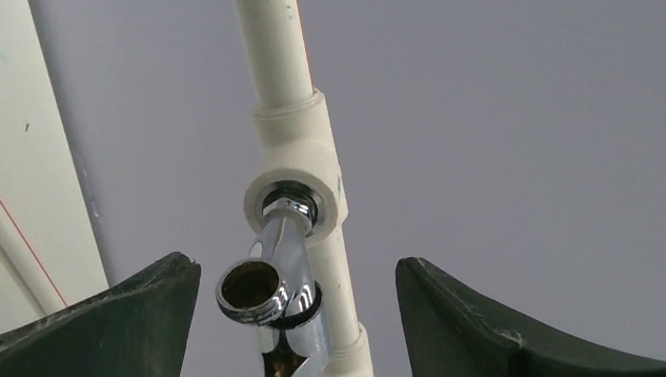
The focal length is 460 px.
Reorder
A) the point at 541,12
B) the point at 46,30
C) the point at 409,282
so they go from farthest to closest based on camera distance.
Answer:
the point at 46,30, the point at 541,12, the point at 409,282

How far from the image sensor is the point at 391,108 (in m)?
0.568

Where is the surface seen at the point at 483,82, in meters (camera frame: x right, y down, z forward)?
(0.174, -0.123, 0.542)

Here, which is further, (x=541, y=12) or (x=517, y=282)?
(x=517, y=282)

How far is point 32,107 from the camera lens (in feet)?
1.798

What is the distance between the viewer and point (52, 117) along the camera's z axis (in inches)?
22.90

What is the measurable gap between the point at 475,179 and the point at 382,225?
0.428 ft

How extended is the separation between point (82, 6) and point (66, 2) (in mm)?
22

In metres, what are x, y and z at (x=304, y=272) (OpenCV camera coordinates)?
(-0.010, 0.029, 0.154)

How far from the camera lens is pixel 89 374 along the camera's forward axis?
2.68 inches

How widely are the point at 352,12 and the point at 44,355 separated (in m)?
0.545

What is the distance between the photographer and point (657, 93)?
517 mm

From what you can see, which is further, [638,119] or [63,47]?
[63,47]

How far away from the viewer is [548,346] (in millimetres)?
70

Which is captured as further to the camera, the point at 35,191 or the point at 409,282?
the point at 35,191

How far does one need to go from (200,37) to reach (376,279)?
39.9cm

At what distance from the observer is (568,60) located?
0.519 m

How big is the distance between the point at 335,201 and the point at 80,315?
0.110 metres

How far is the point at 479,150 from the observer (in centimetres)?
56.5

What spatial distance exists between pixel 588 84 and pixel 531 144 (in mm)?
86

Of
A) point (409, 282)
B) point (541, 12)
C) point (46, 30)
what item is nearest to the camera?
point (409, 282)

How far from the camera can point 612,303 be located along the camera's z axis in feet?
1.959

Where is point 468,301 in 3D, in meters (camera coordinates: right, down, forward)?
(0.029, 0.024, 0.097)
